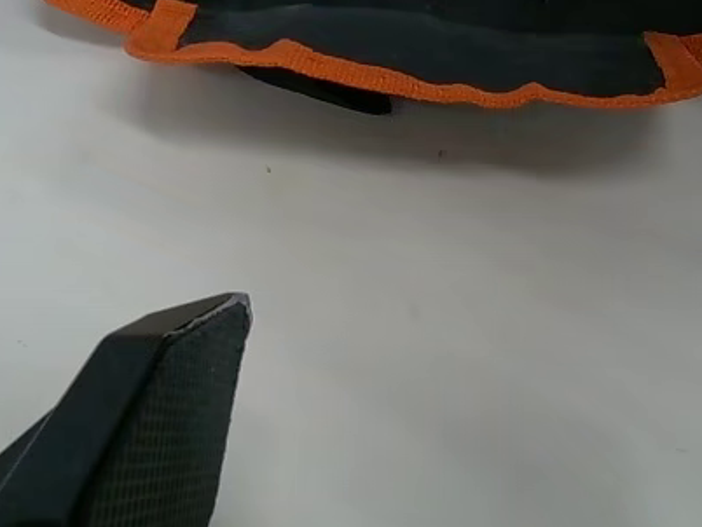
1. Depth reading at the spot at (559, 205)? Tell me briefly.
181 millimeters from the camera.
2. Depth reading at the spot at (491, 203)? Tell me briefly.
182 millimeters from the camera.
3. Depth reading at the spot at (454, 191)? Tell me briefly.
184 millimeters from the camera.
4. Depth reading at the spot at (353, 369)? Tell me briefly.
159 millimeters from the camera.
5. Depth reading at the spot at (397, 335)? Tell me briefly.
163 millimeters from the camera.
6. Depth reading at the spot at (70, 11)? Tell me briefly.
214 millimeters from the camera.
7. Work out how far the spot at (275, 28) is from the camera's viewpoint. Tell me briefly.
187 millimeters from the camera.
